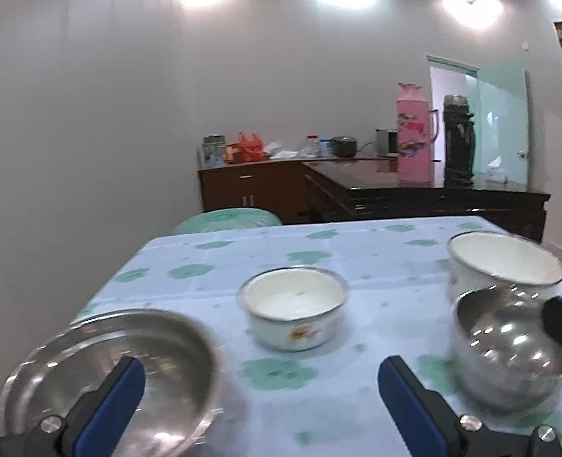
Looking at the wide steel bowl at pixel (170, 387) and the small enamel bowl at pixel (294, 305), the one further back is the small enamel bowl.
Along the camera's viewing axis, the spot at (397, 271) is 40.9 cm out.
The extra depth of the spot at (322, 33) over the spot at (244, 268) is 224.4 cm.
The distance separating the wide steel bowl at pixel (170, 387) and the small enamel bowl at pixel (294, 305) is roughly 17.0 cm.
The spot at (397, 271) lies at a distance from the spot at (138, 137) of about 129.9 cm.
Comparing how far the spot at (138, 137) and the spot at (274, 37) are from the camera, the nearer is the spot at (138, 137).
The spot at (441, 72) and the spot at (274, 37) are 195.4 cm apart.
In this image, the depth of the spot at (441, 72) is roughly 293.0 cm.
